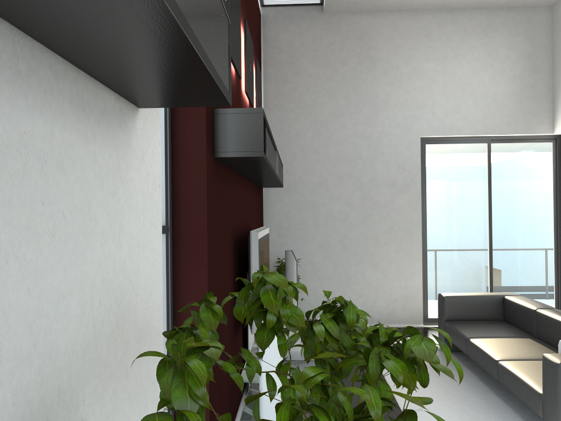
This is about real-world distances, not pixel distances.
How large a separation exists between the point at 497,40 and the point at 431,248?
308cm

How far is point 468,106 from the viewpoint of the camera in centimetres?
688

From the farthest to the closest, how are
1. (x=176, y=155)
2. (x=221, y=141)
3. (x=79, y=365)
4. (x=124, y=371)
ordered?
(x=221, y=141)
(x=176, y=155)
(x=124, y=371)
(x=79, y=365)

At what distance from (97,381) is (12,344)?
41 cm

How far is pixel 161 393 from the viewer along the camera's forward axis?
30.8 inches

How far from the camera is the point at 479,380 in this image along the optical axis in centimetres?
466

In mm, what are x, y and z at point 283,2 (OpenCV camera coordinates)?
(43, -2935, 6859)

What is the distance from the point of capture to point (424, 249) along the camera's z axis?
275 inches

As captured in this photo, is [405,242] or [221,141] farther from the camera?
[405,242]

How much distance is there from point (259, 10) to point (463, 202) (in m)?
3.95

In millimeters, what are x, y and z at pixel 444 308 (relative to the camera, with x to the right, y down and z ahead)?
(1879, 1124, 5582)

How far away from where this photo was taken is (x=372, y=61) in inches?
273

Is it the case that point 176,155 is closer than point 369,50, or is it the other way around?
point 176,155

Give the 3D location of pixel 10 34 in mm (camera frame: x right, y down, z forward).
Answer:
(-491, -320, 884)

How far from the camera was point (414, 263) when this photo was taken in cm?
689

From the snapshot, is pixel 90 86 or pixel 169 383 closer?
pixel 169 383

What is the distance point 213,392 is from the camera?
2.88m

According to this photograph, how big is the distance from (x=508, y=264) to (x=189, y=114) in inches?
229

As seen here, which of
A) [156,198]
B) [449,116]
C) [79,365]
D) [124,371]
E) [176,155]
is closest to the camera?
[79,365]

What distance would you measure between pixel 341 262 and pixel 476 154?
248 centimetres

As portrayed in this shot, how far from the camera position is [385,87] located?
693 cm

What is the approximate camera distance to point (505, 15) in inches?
270

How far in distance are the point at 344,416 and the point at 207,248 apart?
6.65 feet
